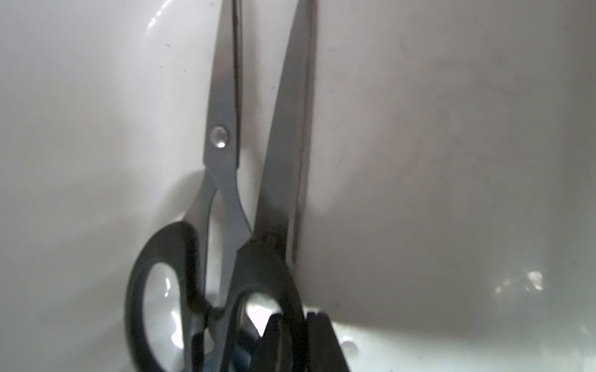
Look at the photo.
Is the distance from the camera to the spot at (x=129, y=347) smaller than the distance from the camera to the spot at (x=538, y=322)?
no
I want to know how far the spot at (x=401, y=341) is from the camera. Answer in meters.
I'd estimate 0.101 m.
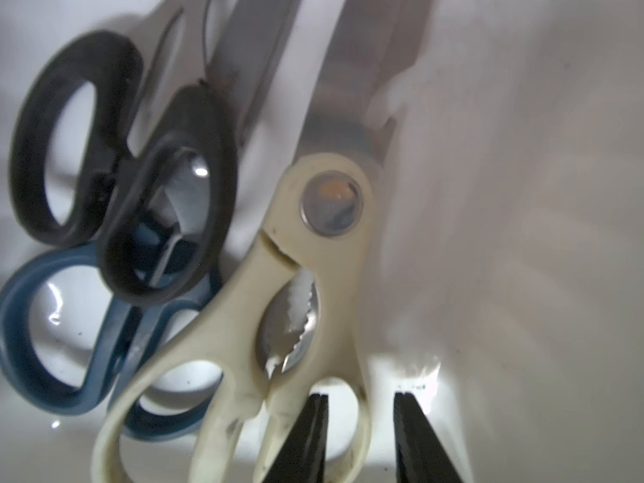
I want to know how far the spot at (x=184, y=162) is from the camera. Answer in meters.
I'd estimate 0.073 m.
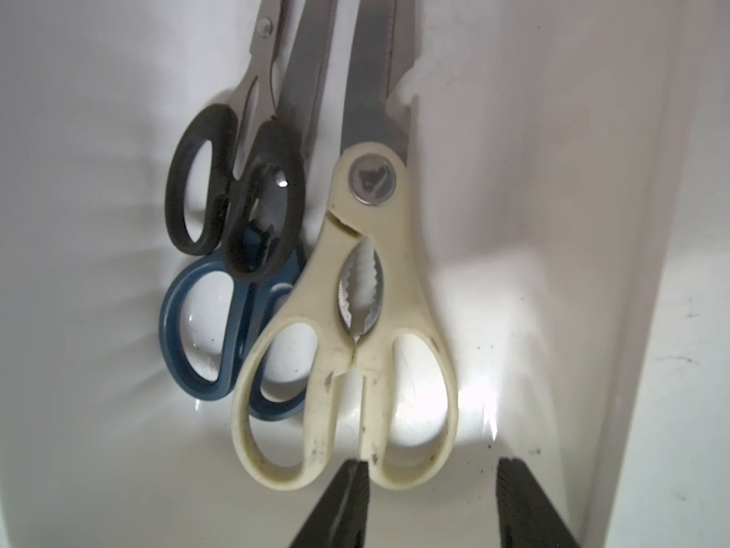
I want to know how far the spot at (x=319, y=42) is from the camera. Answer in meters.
I'd estimate 0.130 m.
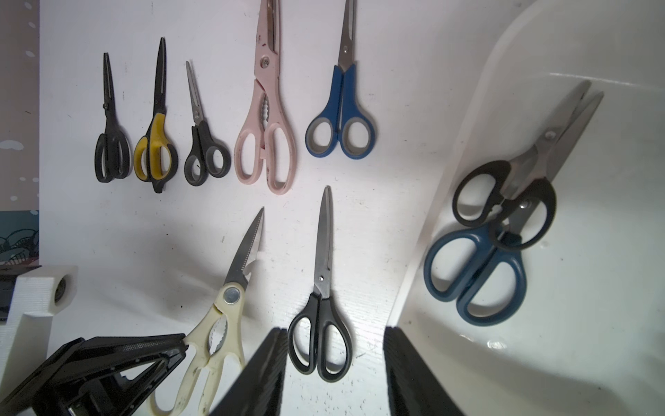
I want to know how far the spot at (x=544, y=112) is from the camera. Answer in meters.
I'd estimate 0.163 m.
